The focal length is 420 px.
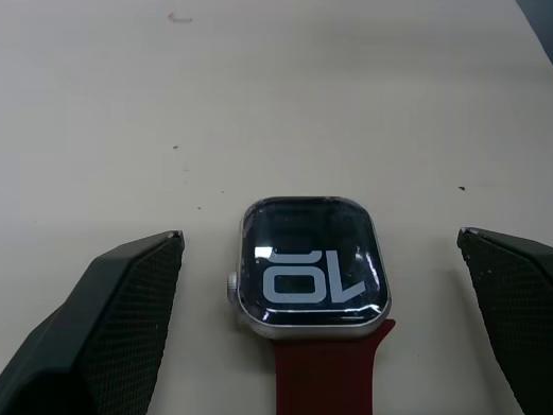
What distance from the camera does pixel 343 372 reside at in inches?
3.44

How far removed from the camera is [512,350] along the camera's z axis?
0.262ft

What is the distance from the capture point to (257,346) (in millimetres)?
101

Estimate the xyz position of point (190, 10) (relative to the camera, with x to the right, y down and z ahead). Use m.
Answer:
(-0.042, -0.097, 0.203)

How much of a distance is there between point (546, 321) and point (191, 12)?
0.196 metres

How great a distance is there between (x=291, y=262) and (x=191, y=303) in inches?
1.20

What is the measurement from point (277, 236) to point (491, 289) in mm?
49

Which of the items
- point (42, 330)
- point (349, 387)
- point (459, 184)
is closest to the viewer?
point (42, 330)

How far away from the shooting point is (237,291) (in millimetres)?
93

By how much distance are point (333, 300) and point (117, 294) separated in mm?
46

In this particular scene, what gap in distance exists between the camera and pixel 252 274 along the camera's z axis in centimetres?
9.3

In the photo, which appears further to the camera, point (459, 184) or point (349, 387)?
point (459, 184)

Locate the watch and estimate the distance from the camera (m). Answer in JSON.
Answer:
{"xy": [312, 263], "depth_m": 0.096}

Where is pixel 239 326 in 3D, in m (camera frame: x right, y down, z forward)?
(-0.009, 0.030, 0.105)

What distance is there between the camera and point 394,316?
0.104 m

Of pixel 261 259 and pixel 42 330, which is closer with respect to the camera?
pixel 42 330

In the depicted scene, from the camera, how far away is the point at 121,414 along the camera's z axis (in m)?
0.068

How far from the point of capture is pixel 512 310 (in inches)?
3.15
